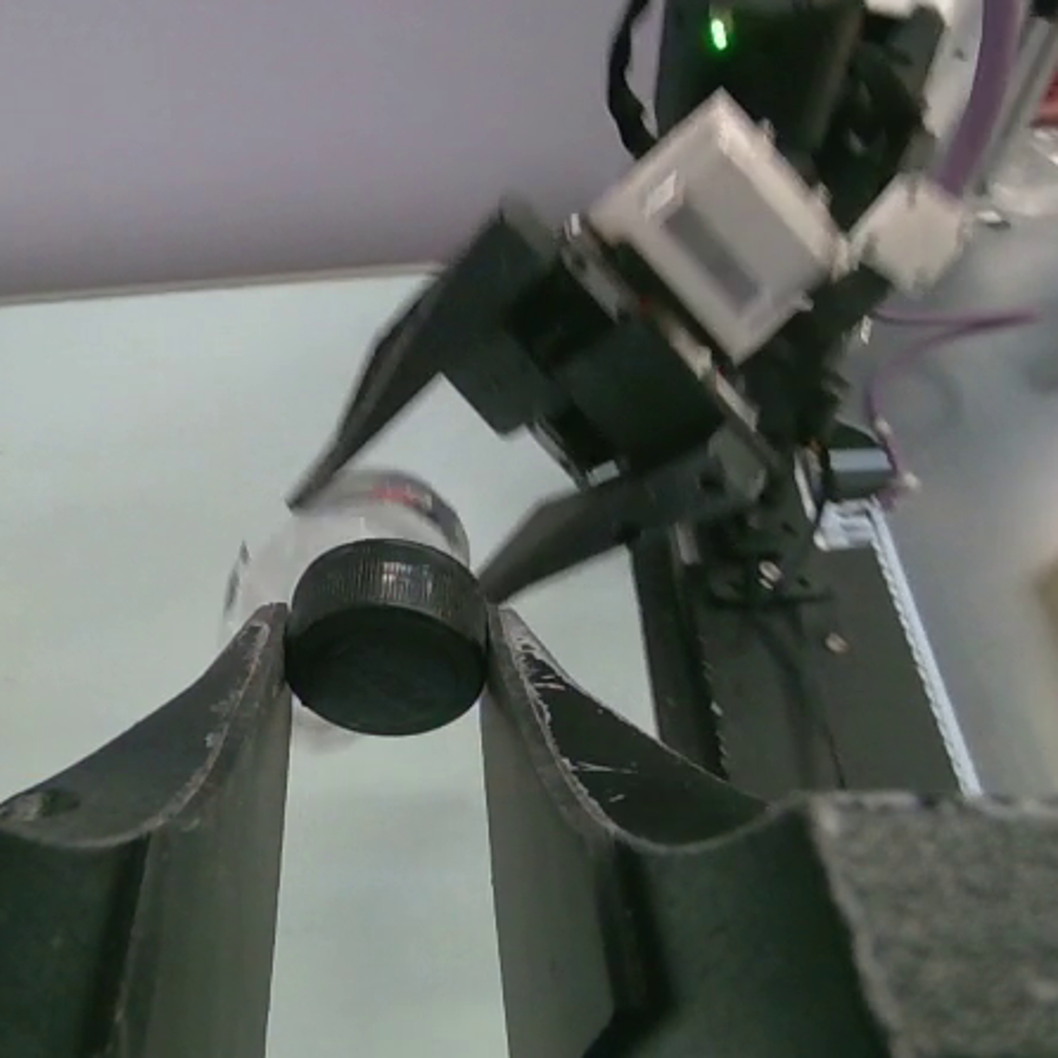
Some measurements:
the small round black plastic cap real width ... 3 cm
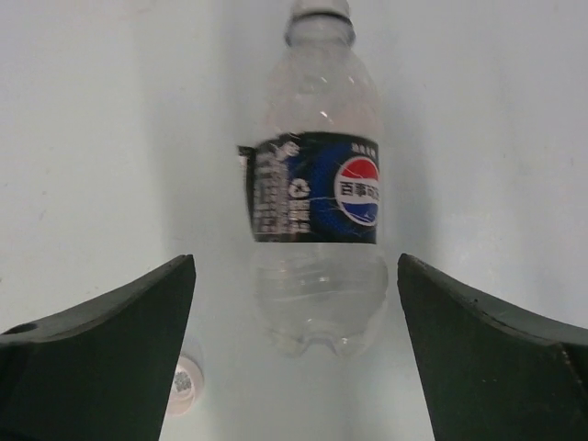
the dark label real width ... 6 cm
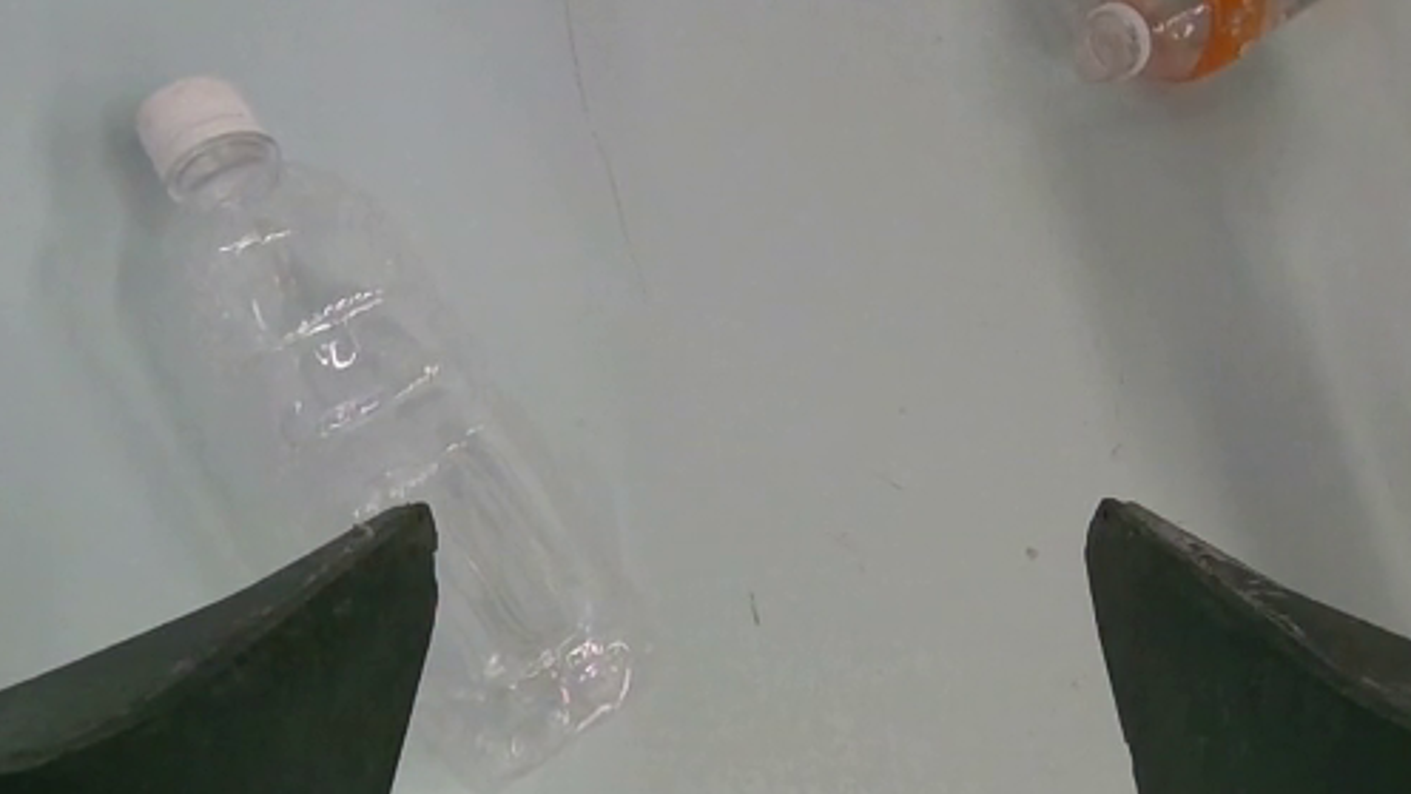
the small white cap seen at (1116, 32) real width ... 3 cm
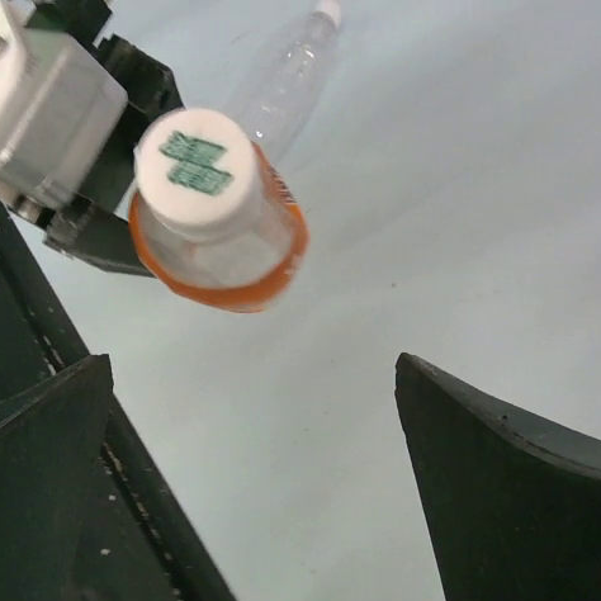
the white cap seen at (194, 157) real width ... 3 cm
